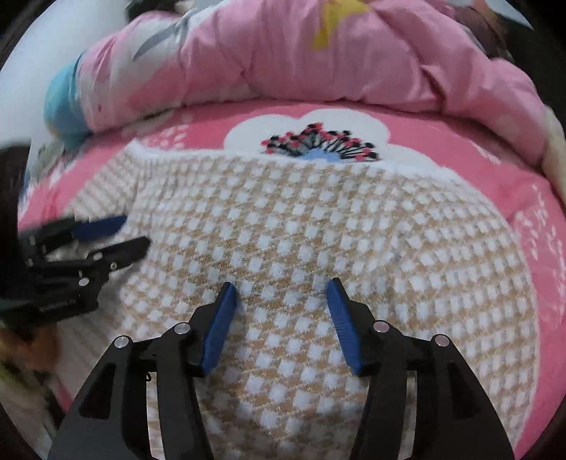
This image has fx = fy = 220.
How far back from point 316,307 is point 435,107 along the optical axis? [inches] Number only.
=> 3.2
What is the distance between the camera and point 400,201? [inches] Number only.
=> 5.5
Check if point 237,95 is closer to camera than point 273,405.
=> No.
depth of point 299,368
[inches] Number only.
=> 4.2
